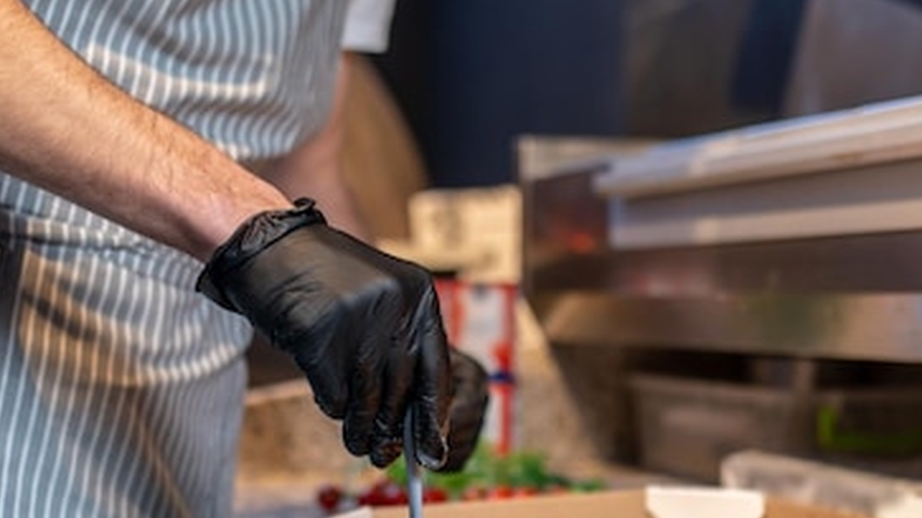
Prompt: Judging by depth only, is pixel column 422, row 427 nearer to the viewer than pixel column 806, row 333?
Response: Yes.

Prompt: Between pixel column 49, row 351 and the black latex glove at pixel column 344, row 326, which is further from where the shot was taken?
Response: Pixel column 49, row 351.

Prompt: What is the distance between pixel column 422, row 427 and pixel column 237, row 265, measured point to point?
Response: 0.15 meters.

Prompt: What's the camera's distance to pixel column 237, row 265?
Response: 1.21 meters.

